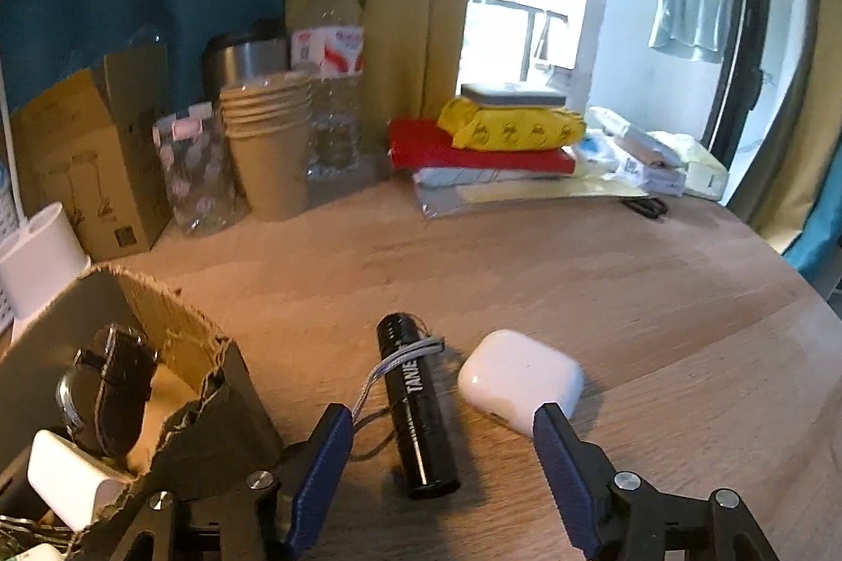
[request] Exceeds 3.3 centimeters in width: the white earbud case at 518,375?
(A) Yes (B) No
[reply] A
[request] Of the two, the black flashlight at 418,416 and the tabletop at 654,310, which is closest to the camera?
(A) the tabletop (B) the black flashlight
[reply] B
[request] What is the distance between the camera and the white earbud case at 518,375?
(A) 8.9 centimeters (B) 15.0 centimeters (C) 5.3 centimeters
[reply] B
